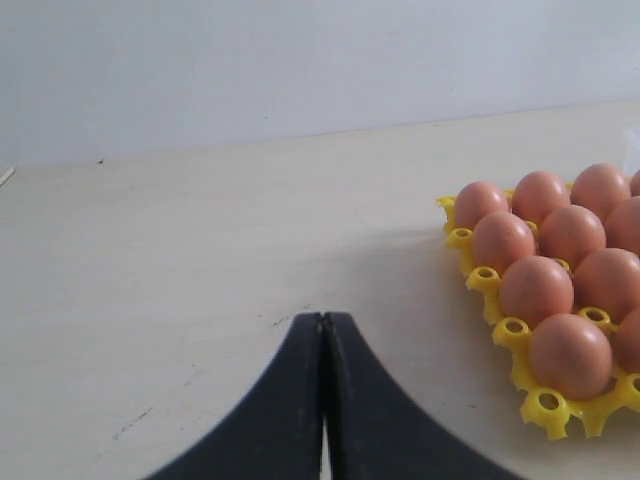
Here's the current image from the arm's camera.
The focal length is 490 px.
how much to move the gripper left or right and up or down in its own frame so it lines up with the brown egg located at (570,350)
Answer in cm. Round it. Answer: Right 13 cm, then down 8 cm
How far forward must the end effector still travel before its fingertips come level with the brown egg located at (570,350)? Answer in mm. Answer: Approx. 114 mm
